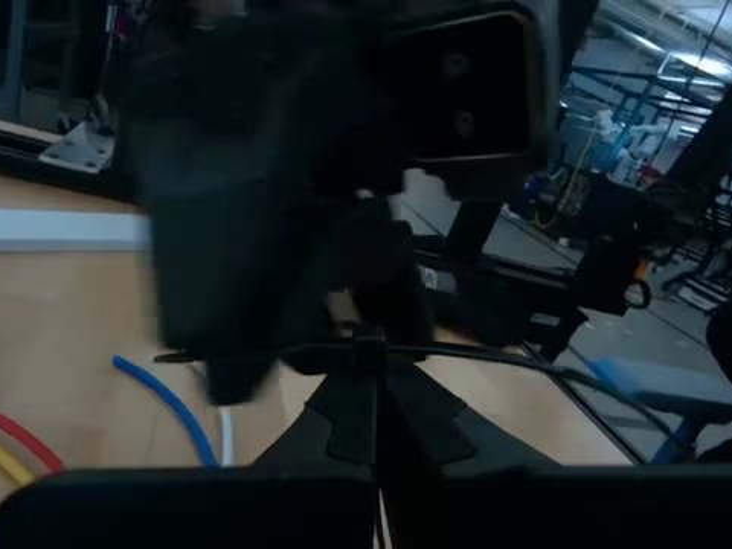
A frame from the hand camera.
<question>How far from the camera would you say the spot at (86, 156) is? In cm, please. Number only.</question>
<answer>45.2</answer>
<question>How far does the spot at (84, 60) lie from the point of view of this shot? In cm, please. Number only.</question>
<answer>287.7</answer>
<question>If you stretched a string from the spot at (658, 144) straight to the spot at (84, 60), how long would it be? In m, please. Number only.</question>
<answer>4.053</answer>
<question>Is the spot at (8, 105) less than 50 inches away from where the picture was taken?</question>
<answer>No</answer>
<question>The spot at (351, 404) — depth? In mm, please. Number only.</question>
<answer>74</answer>
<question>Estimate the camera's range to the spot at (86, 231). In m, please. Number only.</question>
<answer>0.344</answer>
